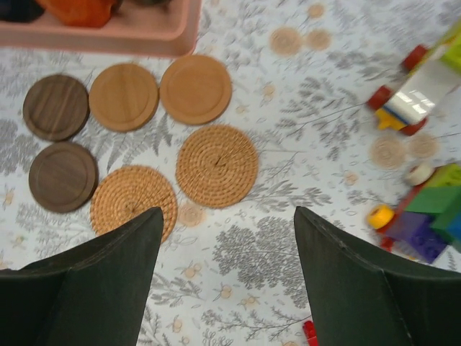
What is the remaining forward travel for the fingers to reach the tan coaster near 217,166? (in cm) A rough figure will do. Tell me briefly.
14 cm along the approach axis.
Operator check: the pink tray near 145,30 left or right of TCP? Tell me briefly.
Left, that's it.
Would a move to the left bring the gripper in line with the dark brown coaster near 63,176?
yes
